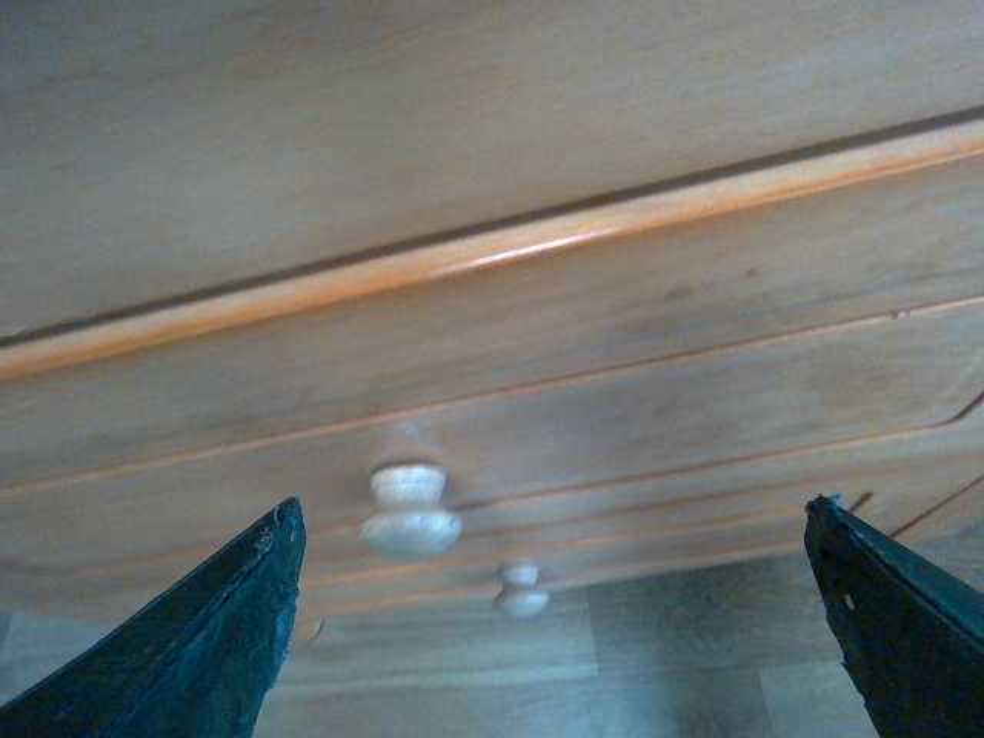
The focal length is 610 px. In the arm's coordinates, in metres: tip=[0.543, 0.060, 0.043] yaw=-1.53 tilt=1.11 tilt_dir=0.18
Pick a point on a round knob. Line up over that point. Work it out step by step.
Round knob: at (411, 526)
Spot straight below the gripper: (654, 702)
Error right in the picture: about -0.037 m
Error up in the picture: about 0.012 m
Picture right, in the arm's axes = (cos(yaw), sin(yaw)) = (cos(-1.53), sin(-1.53)) = (0.041, -0.999)
Picture up, in the arm's axes = (-sin(yaw), cos(yaw)) = (0.999, 0.041)
Move = error right * picture right + error up * picture up = -0.037 * (0.041, -0.999) + 0.012 * (0.999, 0.041) = (0.010, 0.037) m
Goal = tip + move = (0.543, 0.060) + (0.010, 0.037) = (0.553, 0.097) m
Length of the move = sqrt(0.010^2 + 0.037^2) = 0.038 m
Lined up already (within 0.02 m)? 0.038 >= 0.02, so no
